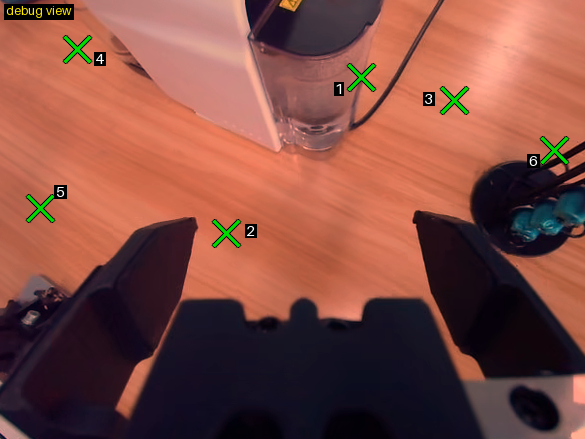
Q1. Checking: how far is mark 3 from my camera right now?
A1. That's 35.2 cm.

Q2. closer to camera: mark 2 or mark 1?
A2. The nearer one is mark 1.

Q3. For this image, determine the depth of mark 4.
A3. The camera is 43.3 cm from mark 4.

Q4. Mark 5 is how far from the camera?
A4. Looks like 38.0 cm.

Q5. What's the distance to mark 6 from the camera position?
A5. I'd say 32.5 cm.

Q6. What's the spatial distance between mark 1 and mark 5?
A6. approx 41.9 cm

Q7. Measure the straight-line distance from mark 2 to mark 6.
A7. Estimated: 40.1 cm.

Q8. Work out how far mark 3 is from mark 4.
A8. Around 52.6 cm.

